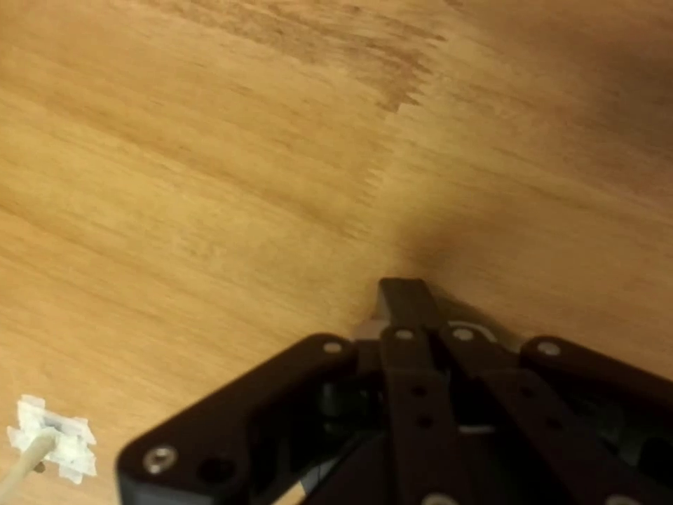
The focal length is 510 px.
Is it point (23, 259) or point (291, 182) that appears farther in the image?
point (23, 259)

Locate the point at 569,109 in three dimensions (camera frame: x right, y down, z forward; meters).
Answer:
(0.068, -0.042, 0.155)

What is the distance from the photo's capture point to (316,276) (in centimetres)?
18.8

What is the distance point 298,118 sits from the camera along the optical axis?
6.64 inches

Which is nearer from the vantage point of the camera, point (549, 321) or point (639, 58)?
point (639, 58)

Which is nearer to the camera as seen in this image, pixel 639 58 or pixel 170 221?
pixel 639 58

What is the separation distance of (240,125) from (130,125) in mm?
41

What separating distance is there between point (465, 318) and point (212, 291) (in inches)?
3.73

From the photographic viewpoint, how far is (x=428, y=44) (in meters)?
0.155

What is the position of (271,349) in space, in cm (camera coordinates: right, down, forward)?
(-2.6, 3.8, 20.2)

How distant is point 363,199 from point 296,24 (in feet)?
0.193

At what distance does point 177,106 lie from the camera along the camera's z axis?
0.571ft

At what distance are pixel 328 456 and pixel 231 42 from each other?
12.7 cm

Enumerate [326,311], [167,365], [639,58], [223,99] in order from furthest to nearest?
[167,365], [326,311], [223,99], [639,58]

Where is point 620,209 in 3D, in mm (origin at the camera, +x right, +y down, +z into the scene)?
(86, -13, 162)

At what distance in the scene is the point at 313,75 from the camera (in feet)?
0.536

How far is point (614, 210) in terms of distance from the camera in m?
0.163

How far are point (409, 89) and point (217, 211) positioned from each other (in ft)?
0.258

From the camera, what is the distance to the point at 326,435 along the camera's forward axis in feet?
0.404

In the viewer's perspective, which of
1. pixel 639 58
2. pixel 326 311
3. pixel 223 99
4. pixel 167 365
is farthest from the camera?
pixel 167 365

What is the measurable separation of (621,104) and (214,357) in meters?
0.166

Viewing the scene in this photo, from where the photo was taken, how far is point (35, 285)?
0.211 metres

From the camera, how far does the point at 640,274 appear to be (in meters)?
0.168
